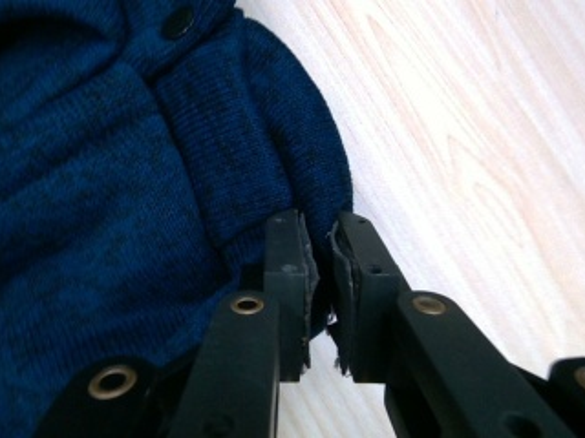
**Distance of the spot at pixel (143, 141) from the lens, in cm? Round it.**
Looks like 10 cm.

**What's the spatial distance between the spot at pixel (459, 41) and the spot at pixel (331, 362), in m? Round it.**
Close to 0.18 m.

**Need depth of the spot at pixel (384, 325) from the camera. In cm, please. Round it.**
Estimated at 8 cm.

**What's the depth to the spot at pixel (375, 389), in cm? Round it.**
16 cm.

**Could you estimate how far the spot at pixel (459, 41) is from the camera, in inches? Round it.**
Roughly 8 in.

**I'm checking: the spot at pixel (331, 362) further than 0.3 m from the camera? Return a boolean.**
False

